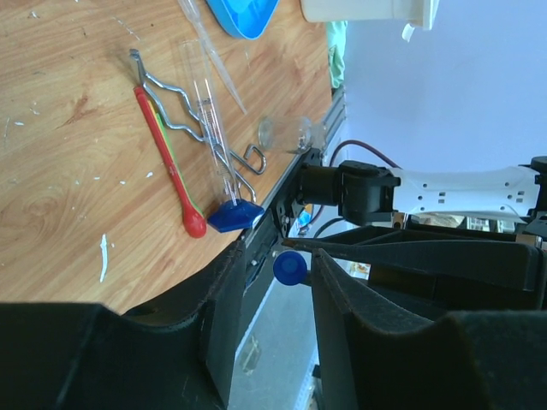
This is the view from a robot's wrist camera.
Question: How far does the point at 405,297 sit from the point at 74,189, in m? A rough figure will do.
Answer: About 0.21m

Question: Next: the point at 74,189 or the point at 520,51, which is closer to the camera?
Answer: The point at 74,189

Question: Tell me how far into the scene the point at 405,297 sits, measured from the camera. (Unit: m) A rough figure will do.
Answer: About 0.18m

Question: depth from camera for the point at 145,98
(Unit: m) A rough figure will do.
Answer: About 0.25m

